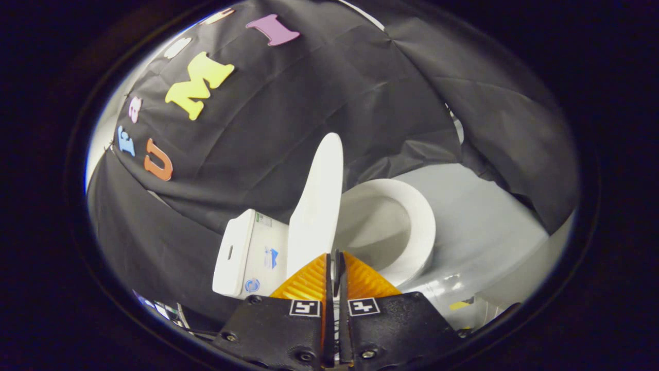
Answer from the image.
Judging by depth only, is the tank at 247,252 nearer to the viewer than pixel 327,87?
yes
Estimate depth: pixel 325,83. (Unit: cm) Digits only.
63.7
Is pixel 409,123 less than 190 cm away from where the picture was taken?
yes
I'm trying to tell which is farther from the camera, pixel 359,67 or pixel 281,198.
pixel 281,198
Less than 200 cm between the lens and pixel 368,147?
yes
